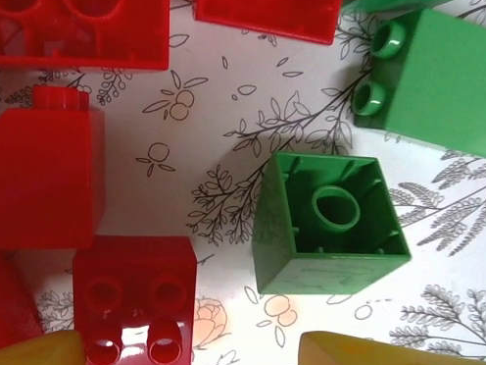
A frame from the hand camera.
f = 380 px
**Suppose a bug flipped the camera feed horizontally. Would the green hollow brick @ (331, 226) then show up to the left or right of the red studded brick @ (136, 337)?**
left

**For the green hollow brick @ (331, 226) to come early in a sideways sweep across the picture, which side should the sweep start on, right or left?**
right

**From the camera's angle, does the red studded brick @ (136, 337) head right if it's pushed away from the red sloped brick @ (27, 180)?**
yes

